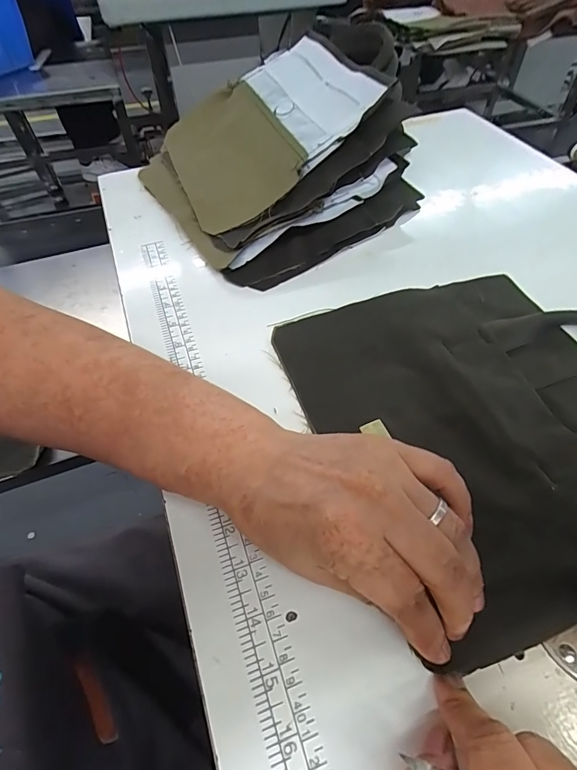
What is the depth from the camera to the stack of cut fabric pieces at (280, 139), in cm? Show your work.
Opposite edges: (151, 195), (393, 39)
True span across the line of sight: about 30.9 cm
Apparent span = sqrt((393 - 151)^2 + (195 - 39)^2) = 288 px
Focal length: about 420 px
Depth = focal length * true span / apparent span = 420 * 30.9 / 288 = 45.1 cm
